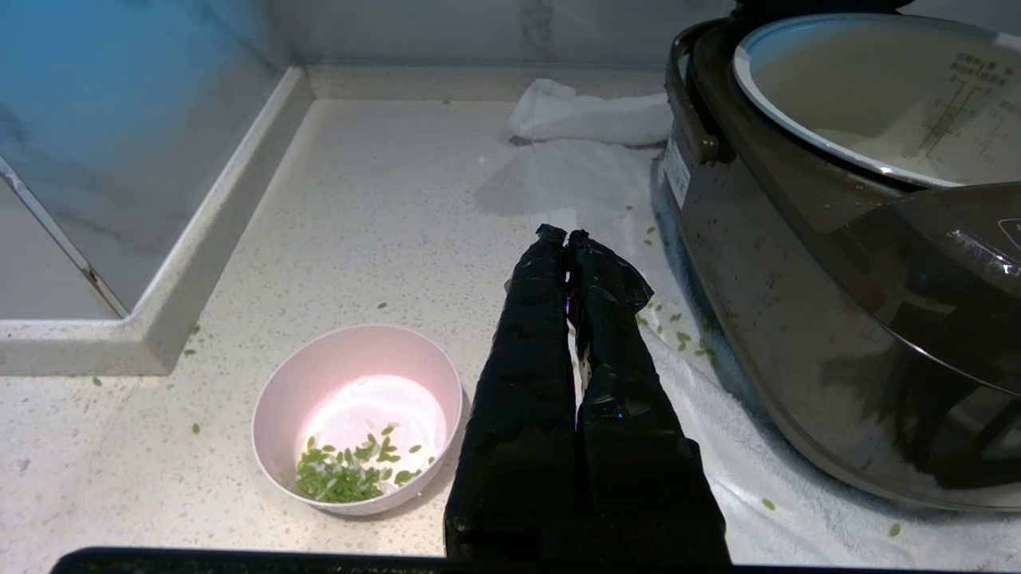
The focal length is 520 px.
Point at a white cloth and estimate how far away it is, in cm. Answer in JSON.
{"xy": [572, 182], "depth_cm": 51.6}
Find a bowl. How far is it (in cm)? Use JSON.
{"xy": [367, 381], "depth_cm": 35.4}
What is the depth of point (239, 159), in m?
0.470
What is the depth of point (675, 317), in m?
0.399
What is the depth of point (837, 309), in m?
0.234
